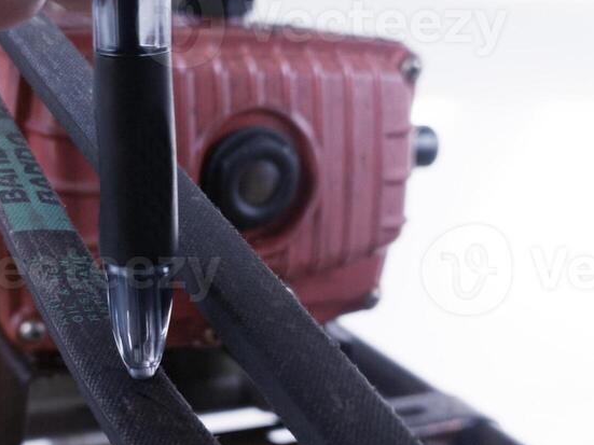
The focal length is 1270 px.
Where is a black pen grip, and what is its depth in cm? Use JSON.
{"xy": [137, 156], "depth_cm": 21.8}
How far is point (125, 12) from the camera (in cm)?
21.5
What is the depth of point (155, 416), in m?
0.24
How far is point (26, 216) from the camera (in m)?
0.28
